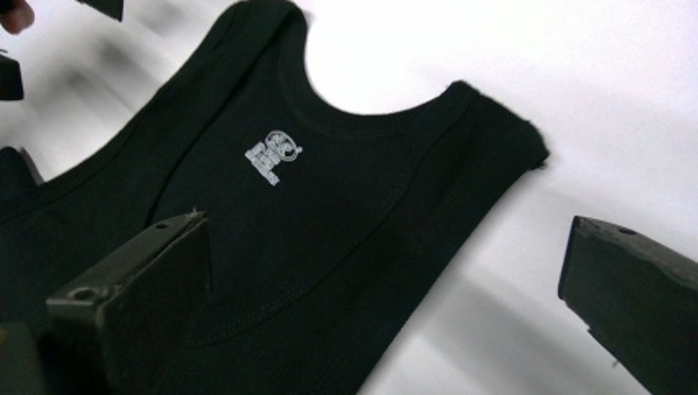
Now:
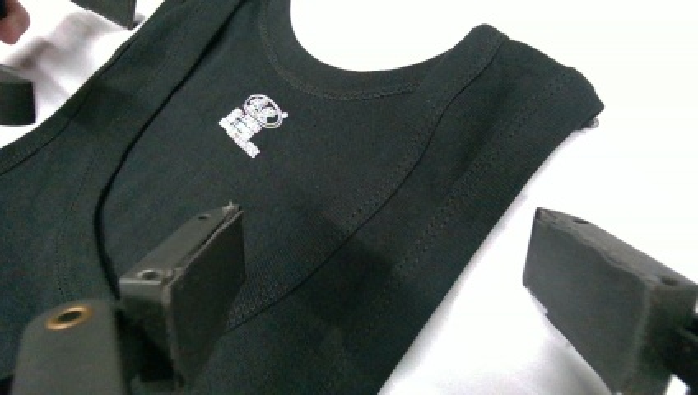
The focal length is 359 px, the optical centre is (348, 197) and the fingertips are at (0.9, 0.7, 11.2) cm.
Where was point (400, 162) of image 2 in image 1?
[391, 193]
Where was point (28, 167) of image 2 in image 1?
[88, 187]
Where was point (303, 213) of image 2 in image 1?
[314, 232]
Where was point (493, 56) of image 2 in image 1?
[466, 108]
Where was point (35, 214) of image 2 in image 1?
[95, 228]
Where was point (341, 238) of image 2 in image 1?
[344, 253]
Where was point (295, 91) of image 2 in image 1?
[308, 129]
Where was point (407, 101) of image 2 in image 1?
[398, 142]
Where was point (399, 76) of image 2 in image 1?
[392, 120]
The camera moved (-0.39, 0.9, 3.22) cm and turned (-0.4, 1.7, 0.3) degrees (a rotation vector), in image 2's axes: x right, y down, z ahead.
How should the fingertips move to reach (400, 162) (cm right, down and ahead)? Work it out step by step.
In image 1: (391, 193)
Lens distortion: small
With the camera's turn undone = (391, 193) rotated by (0.4, -1.7, -0.3) degrees = (380, 190)
Parallax in y = 190 - 162 = 28 px
Pixels from centre = 190 - 197 = -7 px
Depth = (focal length * move down - pixels from centre * move ahead) / parallax = (359 * 0.9 - (-7) * 3.22) / 28 = (323.1 - (-22.54)) / 28 = 345.64 / 28 = 12.3 cm
Right of the camera = (x - centre x) * depth / focal length = (400 - 348) * 12.3 / 359 = 1.8 cm
Down from the camera = (y - centre y) * depth / focal length = (162 - 197) * 12.3 / 359 = -1.2 cm
Offset = (right, down, depth) - fingertips = (1.8, -1.2, 12.3) - (0.9, 0.7, 11.2) = (0.9, -1.9, 1.1) cm
If I closed now, would that point be between the fingertips? no
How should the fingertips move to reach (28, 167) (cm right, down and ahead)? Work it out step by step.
In image 1: (88, 187)
Lens distortion: small
With the camera's turn undone = (88, 187) rotated by (0.4, -1.7, -0.3) degrees = (71, 186)
Parallax in x = 71 - 28 = 43 px
Pixels from centre = 71 - 348 = -277 px
Depth = (focal length * move right - pixels from centre * move ahead) / parallax = (359 * (-0.39) - (-277) * 3.22) / 43 = (-140.01 - (-891.94)) / 43 = 751.93 / 43 = 17.5 cm
Right of the camera ~ -15.8 cm
Down from the camera ~ -1.5 cm
Offset = (right, down, depth) - fingertips = (-15.8, -1.5, 17.5) - (0.9, 0.7, 11.2) = (-16.7, -2.2, 6.3) cm
If I closed now, would that point be between the fingertips? no
